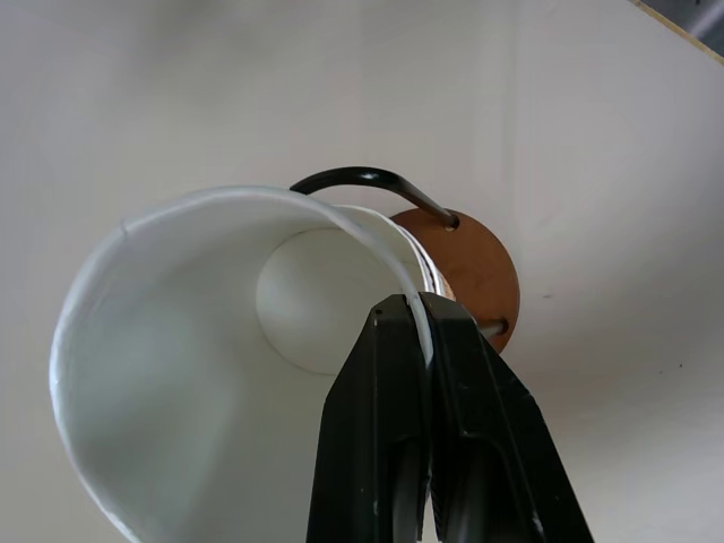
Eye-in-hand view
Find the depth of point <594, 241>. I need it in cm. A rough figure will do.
24 centimetres

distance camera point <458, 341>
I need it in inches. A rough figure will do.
3 inches

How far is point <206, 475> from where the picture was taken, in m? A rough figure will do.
0.10 metres

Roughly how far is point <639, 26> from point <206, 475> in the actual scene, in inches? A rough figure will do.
11 inches

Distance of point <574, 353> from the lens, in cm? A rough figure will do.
25 centimetres

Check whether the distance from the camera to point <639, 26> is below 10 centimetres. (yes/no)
no

